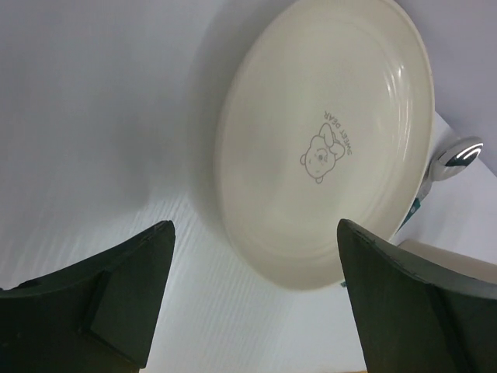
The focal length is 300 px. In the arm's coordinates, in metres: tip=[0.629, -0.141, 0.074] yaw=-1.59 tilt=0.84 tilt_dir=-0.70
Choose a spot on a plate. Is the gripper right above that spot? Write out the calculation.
Plate: pixel (326, 148)
Where the gripper would land: (214, 204)
Offset right in the image ≈ 0.090 m
Offset up in the image ≈ 0.028 m
Image right, in the arm's axes = (cos(yaw), sin(yaw)) = (cos(-1.59), sin(-1.59)) = (-0.019, -1.000)
Image up, in the arm's axes = (-sin(yaw), cos(yaw)) = (1.000, -0.019)
Move = offset right × image right + offset up × image up = 0.090 × (-0.019, -1.000) + 0.028 × (1.000, -0.019) = (0.026, -0.091) m
Target = tip + move = (0.629, -0.141) + (0.026, -0.091) = (0.655, -0.232) m
Distance to move = √(0.026² + (-0.091)²) = 0.095 m
Lined up (within 0.02 m)? 0.095 ≥ 0.02, so no
